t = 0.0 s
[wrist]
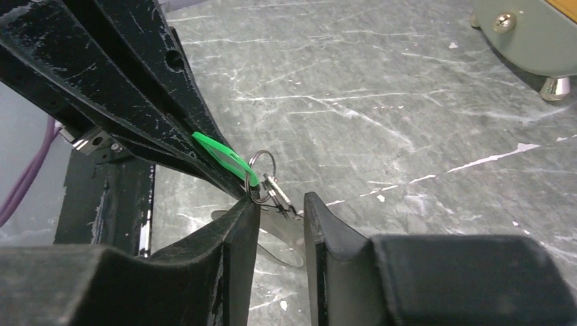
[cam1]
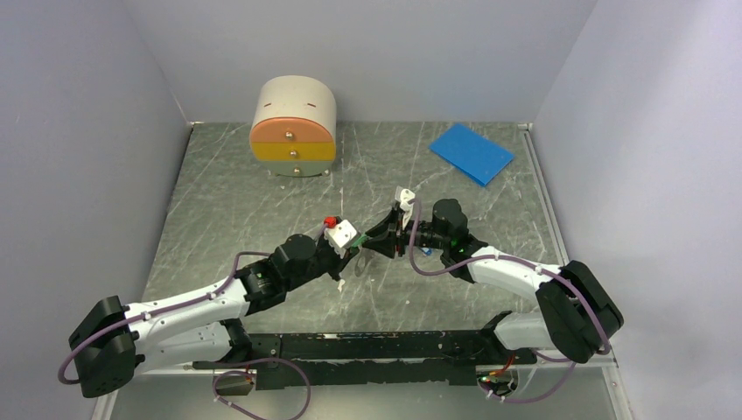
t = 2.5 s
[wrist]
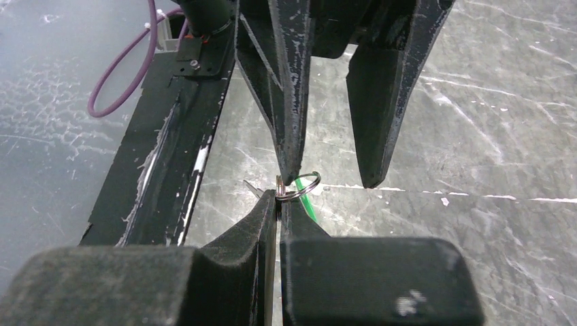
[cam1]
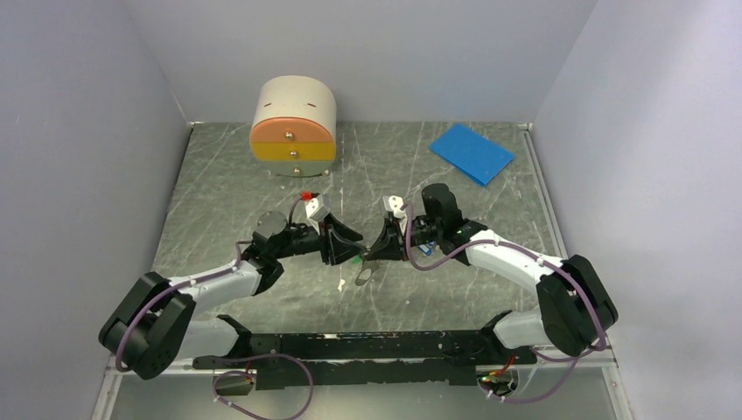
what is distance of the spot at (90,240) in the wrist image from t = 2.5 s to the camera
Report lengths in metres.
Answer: Roughly 0.314m.
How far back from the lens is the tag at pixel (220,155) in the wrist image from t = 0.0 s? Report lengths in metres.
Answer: About 0.138m.
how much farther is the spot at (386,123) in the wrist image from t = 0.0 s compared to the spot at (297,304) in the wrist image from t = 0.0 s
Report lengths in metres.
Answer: It's 0.091m deeper.
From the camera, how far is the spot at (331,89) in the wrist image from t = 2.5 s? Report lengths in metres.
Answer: The camera is 0.361m from the spot at (331,89) in the wrist image from t = 2.5 s.
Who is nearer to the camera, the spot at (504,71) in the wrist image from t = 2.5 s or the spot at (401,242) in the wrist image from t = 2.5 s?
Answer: Going with the spot at (401,242) in the wrist image from t = 2.5 s.
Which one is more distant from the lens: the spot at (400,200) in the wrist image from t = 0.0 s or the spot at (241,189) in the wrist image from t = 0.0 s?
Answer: The more distant is the spot at (400,200) in the wrist image from t = 0.0 s.
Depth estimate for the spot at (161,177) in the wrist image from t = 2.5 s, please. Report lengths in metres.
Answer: It's roughly 0.338m from the lens.
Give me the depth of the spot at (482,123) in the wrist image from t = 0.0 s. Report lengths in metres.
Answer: It's roughly 0.334m from the lens.
